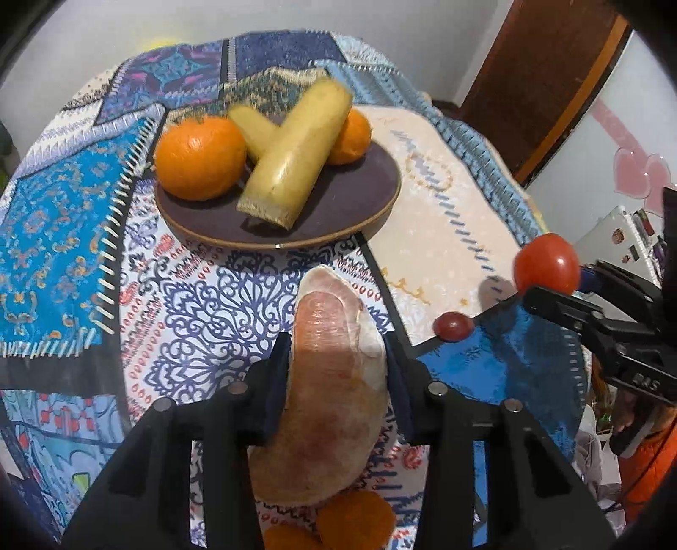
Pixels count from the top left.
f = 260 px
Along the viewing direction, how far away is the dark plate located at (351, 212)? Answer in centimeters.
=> Looks like 16.8 cm.
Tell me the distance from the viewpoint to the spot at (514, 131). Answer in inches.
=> Depth: 53.4 in.
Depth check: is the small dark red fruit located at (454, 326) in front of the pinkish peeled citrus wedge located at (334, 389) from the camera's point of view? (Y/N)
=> N
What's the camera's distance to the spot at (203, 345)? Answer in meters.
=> Roughly 0.124 m from the viewpoint.
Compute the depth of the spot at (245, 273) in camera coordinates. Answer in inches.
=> Depth: 6.0 in.
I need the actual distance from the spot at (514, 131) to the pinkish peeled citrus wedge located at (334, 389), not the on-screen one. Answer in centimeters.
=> About 207.4 cm.
